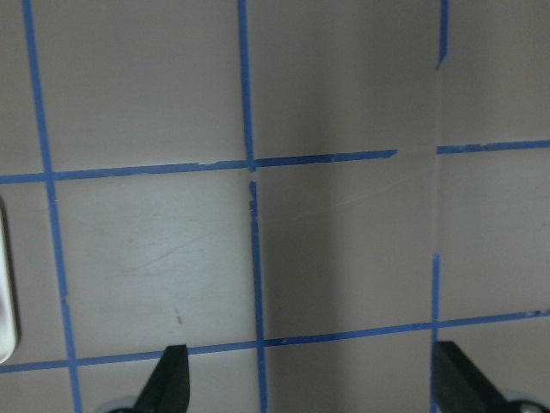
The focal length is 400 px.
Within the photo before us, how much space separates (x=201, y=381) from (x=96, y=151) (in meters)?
0.323

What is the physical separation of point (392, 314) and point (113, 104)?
443mm

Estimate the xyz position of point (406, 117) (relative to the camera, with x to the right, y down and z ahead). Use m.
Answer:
(0.161, -0.114, 0.500)

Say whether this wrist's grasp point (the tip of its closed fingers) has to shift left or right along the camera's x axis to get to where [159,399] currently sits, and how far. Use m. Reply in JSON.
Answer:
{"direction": "left", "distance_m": 0.045}

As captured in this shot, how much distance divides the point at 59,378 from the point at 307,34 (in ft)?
1.736

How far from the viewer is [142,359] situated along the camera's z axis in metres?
0.517

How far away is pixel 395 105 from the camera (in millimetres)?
496

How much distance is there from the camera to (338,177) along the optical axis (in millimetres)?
504

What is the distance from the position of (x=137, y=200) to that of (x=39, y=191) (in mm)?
114

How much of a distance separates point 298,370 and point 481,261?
289 millimetres

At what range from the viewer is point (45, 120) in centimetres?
46.1

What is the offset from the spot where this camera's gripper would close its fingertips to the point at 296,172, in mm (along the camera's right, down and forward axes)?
(12, -102, 338)

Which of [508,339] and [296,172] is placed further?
[508,339]

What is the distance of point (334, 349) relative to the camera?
54.1cm

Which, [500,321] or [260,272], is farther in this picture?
[500,321]

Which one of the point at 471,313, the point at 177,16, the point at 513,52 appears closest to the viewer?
the point at 177,16

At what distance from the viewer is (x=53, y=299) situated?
0.494 m

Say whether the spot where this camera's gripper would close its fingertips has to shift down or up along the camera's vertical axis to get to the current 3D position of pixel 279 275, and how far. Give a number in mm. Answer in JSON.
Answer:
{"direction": "down", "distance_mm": 30}

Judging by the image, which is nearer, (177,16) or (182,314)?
(177,16)

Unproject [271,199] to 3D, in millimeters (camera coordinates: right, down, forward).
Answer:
(-8, -11, 500)

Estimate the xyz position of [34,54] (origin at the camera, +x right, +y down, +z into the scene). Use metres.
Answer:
(-0.274, -0.173, 0.449)

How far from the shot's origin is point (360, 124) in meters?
0.496

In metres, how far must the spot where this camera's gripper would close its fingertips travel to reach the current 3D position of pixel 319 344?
0.401

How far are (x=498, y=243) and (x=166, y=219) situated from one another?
440mm

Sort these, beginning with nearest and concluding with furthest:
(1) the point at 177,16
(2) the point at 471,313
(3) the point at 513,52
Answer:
(1) the point at 177,16 < (3) the point at 513,52 < (2) the point at 471,313

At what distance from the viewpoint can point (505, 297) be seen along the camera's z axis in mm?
553

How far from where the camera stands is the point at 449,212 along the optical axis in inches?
20.68
